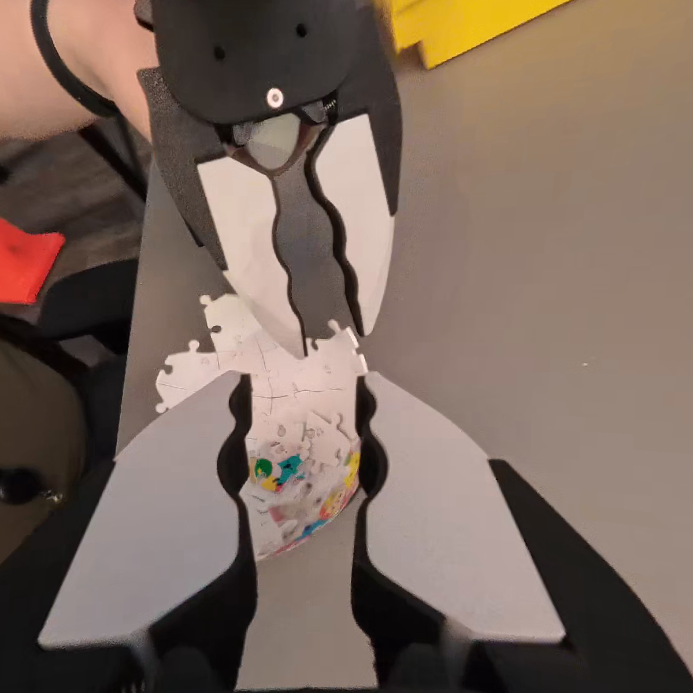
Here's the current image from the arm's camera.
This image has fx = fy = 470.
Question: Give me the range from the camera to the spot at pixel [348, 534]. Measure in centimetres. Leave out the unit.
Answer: 23.3

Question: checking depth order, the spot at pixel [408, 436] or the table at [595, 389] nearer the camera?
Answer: spot at pixel [408, 436]

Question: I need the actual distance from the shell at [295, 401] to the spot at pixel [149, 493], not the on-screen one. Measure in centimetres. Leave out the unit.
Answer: 17.5

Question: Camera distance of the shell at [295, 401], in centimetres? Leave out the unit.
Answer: 25.6

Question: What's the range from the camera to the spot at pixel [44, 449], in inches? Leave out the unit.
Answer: 15.6

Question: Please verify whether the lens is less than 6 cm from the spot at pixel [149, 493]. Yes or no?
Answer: No.

